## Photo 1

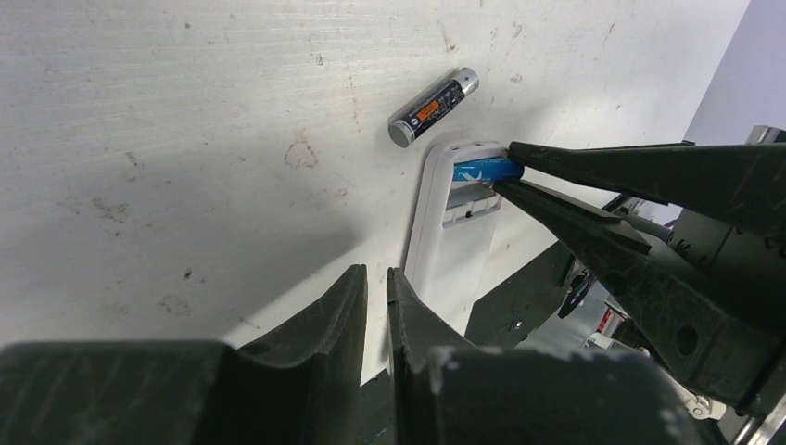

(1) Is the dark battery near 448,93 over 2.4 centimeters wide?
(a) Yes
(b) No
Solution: b
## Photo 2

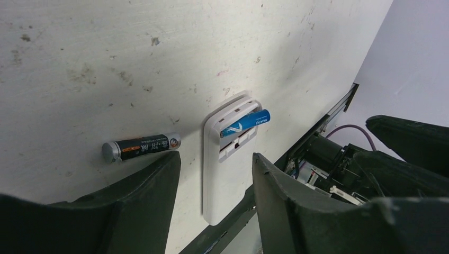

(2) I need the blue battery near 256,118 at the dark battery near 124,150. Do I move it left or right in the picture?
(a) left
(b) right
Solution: a
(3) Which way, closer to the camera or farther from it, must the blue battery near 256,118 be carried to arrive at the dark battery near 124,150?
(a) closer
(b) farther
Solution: a
